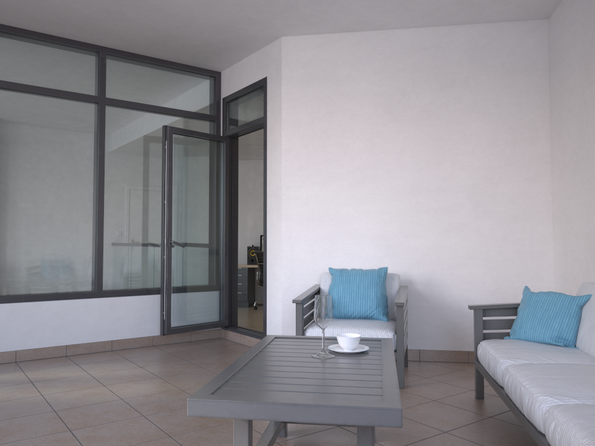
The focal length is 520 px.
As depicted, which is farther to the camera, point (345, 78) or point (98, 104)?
point (98, 104)

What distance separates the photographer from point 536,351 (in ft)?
9.14

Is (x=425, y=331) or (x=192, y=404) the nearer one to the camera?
(x=192, y=404)

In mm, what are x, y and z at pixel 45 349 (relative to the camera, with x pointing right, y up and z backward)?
(-2211, -1107, -4512)

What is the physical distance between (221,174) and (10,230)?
203 centimetres

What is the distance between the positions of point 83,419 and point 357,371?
5.73 feet

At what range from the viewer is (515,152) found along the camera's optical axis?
4351 mm

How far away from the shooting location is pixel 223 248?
5.42m

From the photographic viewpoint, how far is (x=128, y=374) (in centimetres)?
397

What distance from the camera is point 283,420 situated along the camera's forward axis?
168cm

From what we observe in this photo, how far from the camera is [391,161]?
4510 mm

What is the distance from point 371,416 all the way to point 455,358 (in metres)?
2.98

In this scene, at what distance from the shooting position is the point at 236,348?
4.97 m

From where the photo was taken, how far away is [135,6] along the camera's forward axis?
412 centimetres

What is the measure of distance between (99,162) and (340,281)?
256 cm

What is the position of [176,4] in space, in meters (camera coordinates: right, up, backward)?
(-0.96, 1.73, -4.08)

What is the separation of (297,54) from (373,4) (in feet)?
2.87

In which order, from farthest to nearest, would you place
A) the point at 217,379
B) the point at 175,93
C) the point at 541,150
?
the point at 175,93 → the point at 541,150 → the point at 217,379

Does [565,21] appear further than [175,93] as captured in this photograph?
No

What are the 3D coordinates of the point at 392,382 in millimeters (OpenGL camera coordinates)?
(356, -599, -1929)

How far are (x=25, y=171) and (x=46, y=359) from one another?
1.66 metres

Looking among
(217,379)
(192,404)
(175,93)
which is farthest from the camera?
(175,93)

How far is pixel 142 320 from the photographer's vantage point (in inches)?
198
